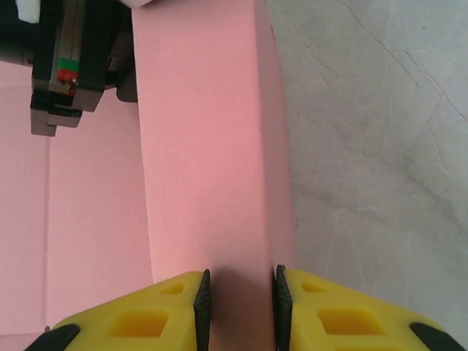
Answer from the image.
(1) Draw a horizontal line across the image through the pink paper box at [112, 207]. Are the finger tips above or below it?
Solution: below
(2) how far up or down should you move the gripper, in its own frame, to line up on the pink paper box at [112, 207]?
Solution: down by 0.038 m
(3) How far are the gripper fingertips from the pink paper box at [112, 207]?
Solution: 0.127 m
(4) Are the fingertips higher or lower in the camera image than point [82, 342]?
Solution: higher
